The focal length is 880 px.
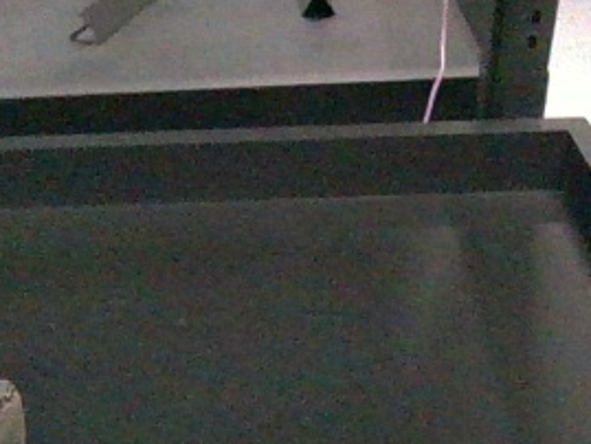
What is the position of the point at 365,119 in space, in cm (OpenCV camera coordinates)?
(7.9, -11.4, 97.7)

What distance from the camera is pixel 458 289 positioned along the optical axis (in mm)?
772

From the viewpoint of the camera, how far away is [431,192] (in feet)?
2.951

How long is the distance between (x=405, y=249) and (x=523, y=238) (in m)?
0.116

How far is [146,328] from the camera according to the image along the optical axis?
0.738 metres

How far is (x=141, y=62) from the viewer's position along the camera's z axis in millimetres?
1195

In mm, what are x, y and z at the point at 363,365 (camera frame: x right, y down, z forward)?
(54, 114, 695)

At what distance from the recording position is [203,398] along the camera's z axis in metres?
0.666

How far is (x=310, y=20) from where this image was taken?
1293 millimetres

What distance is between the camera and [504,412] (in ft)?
2.120

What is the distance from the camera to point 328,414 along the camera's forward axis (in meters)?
0.649

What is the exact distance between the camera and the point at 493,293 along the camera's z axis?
30.12 inches

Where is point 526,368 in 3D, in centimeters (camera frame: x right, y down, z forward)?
(18.2, 11.5, 68.6)
